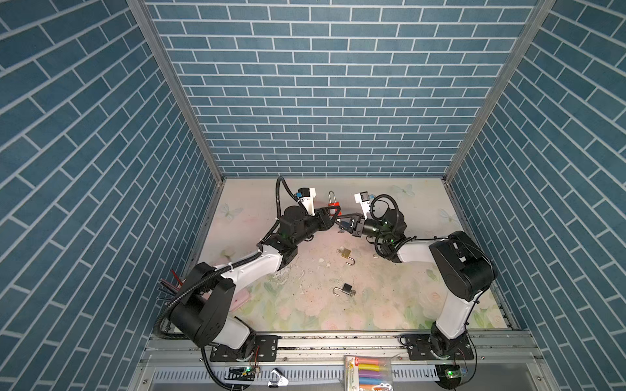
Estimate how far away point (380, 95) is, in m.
0.936
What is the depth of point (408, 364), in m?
0.732
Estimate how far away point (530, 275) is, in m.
0.779
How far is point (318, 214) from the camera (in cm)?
72.6
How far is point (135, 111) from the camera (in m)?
0.713
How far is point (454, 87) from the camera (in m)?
0.916
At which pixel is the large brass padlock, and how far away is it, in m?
(346, 252), 0.968 m
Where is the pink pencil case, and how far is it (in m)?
(243, 295), 0.829 m
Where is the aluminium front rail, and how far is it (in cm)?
(522, 347), 77.3 cm
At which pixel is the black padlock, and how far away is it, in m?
(348, 289), 0.864 m
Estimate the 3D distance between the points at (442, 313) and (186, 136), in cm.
110.8
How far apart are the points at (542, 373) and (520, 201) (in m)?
0.525
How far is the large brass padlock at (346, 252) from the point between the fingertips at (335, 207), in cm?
24.3
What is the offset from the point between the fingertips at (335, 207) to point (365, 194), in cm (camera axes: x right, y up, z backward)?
10.0, 4.3, 2.8
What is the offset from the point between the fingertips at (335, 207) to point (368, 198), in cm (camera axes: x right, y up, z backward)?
10.9, 3.0, 2.8
